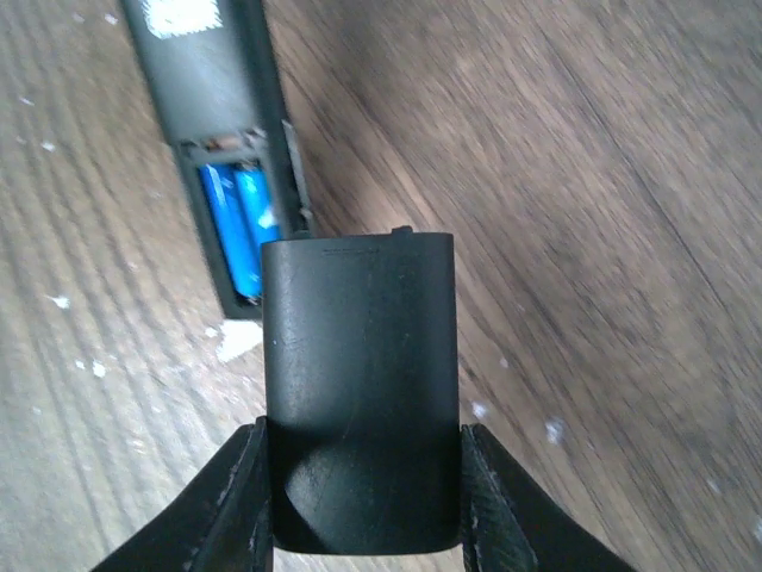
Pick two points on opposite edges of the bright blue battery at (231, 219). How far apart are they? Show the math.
True size ≈ 4.0 cm
Opposite edges: (215, 165), (254, 296)
Apparent size = √((254 - 215)² + (296 - 165)²) = 137 px
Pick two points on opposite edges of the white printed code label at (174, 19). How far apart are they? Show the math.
True size ≈ 2.0 cm
Opposite edges: (145, 19), (220, 19)
Apparent size = 220 - 145 = 75 px
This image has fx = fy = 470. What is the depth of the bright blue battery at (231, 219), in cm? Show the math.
Depth = focal length · true size / apparent size = 470 · 4.0 / 137 = 13.7 cm
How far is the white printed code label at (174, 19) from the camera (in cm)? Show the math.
Depth = focal length · true size / apparent size = 470 · 2.0 / 75 = 12.5 cm
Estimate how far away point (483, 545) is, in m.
0.082
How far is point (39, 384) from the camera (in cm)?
17.9
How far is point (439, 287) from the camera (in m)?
0.090
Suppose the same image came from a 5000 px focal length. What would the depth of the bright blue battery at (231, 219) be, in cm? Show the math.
Depth = focal length · true size / apparent size = 5000 · 4.0 / 137 = 146.0 cm
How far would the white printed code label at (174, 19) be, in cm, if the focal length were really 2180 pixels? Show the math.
Depth = focal length · true size / apparent size = 2180 · 2.0 / 75 = 58.1 cm
